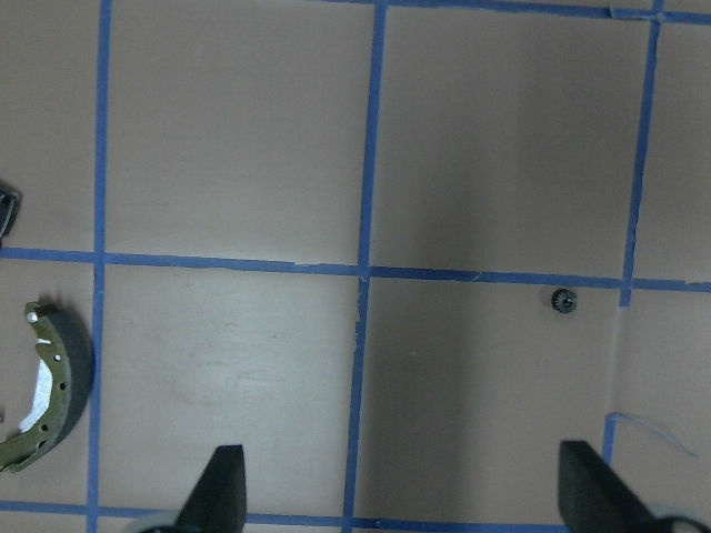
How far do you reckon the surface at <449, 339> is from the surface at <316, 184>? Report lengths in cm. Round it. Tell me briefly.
About 19 centimetres apart.
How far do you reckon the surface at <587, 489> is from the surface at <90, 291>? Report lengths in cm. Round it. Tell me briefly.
About 45 centimetres apart.
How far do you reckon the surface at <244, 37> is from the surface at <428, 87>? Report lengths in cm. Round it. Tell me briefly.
About 17 centimetres apart.
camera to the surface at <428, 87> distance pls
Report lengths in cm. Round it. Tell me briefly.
46 centimetres, roughly.
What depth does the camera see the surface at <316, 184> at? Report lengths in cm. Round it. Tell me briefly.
I'd estimate 46 centimetres.
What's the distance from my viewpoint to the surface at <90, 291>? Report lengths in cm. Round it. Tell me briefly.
47 centimetres.
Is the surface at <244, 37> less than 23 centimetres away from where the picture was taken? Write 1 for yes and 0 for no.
0
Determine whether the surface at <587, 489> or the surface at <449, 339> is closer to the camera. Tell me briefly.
Going with the surface at <587, 489>.
